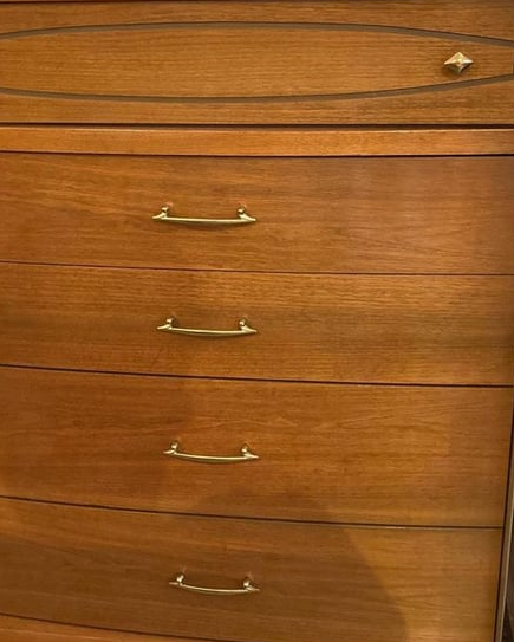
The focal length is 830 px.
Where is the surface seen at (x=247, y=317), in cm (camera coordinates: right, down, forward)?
(-1, 0, 94)

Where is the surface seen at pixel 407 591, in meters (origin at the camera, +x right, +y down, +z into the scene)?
(0.18, 0.33, 1.03)

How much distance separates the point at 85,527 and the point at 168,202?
17.3 inches

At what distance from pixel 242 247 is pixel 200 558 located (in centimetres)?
41

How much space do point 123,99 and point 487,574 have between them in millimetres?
697

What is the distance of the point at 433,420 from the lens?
0.96m

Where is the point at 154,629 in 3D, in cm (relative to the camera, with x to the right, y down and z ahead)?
(-13, 40, 110)

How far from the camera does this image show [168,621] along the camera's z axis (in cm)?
109

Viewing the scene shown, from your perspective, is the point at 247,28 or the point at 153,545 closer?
the point at 247,28

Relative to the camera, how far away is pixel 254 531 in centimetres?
103

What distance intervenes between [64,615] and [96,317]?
43 centimetres

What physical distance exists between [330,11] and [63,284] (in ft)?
1.40

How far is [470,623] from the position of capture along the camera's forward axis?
104 centimetres

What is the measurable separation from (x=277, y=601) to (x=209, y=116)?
604 millimetres

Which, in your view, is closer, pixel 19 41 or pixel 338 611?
pixel 19 41

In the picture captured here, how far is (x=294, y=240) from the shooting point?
899mm

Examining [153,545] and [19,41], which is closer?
[19,41]

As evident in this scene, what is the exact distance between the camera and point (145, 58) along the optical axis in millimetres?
860

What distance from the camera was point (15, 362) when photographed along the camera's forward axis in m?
1.00

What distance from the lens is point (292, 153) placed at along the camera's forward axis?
2.84 feet

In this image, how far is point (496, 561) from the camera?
3.30 feet
